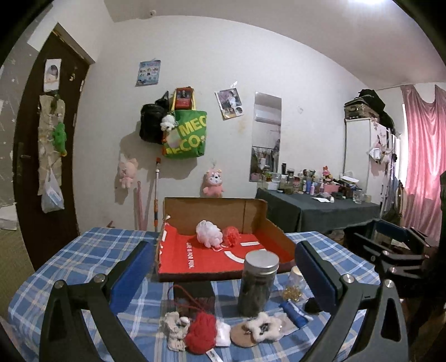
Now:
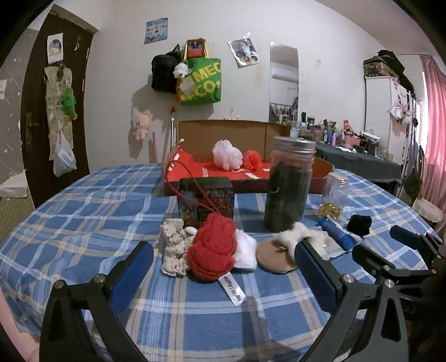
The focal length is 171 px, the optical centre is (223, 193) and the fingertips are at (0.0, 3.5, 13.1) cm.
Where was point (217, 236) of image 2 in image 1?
[204, 330]
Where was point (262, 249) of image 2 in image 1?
[234, 332]
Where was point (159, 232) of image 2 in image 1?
[161, 320]
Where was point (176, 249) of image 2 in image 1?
[177, 335]
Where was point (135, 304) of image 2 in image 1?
out of view
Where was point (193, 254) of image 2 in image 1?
[190, 340]
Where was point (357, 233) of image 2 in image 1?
[311, 313]
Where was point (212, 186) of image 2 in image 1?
[199, 295]
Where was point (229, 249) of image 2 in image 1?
[212, 337]
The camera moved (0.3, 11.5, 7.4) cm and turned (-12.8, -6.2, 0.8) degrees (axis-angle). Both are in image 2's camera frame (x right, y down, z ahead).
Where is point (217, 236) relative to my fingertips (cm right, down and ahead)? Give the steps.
Match in image 1: (204, 330)
Lens distortion: too large to triangulate
Depth by eye: about 16.2 cm
Right of the camera = (x - centre x) * depth / focal length = (217 - 223) * 16.2 / 171 = -0.6 cm
Down from the camera = (y - centre y) * depth / focal length = (236 - 193) * 16.2 / 171 = 4.1 cm
Offset = (right, down, depth) - fingertips = (-0.6, 4.1, 16.2) - (0.0, 3.5, 13.1) = (-0.6, 0.6, 3.1) cm
Would the fingertips close on that exact spot? no
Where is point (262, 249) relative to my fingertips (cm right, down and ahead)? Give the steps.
Match in image 1: (234, 332)
Lens distortion: too large to triangulate
Depth by eye: about 18.5 cm
Right of the camera: about 4.5 cm
Down from the camera: about 6.5 cm
Offset = (right, down, depth) - fingertips = (4.5, 6.5, 18.5) - (0.0, 3.5, 13.1) = (4.5, 3.0, 5.4) cm
Would the fingertips close on that exact spot? no
